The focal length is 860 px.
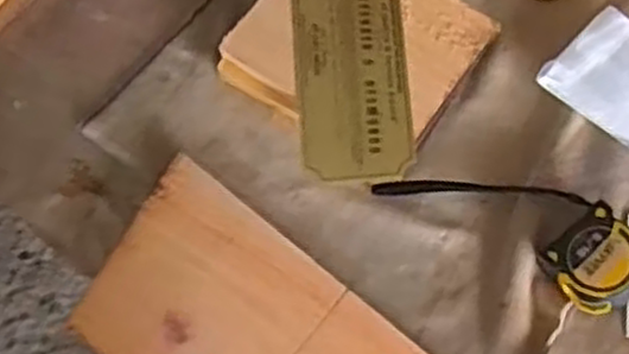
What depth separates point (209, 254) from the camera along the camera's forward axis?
66.9 centimetres

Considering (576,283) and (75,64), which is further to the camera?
(75,64)

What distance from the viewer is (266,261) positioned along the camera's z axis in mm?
659

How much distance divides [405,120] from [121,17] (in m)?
0.28

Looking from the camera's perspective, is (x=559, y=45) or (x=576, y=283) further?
(x=559, y=45)

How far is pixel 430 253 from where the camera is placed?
66.7 centimetres

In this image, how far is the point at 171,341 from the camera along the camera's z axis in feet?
2.14

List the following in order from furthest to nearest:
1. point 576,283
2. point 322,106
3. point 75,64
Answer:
point 75,64 → point 322,106 → point 576,283

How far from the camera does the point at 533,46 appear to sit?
703 millimetres

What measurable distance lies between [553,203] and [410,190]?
114mm

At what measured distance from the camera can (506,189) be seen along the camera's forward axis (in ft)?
2.21

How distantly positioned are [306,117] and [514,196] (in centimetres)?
17.4

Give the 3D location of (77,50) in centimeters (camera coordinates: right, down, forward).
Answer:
(-20.1, -11.0, 77.1)

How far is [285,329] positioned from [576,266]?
216mm

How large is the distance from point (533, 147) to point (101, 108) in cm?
35.7

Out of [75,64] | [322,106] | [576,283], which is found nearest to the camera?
[576,283]

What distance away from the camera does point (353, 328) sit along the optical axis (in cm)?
62.7

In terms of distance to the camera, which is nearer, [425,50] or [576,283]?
[576,283]

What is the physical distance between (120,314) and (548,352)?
31.4 cm

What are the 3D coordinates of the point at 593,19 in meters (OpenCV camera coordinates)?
(0.233, -0.131, 0.691)

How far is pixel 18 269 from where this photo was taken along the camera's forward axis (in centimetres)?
151.0

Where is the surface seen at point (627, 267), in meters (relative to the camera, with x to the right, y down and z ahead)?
(0.226, 0.066, 0.605)

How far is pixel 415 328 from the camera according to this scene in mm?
651
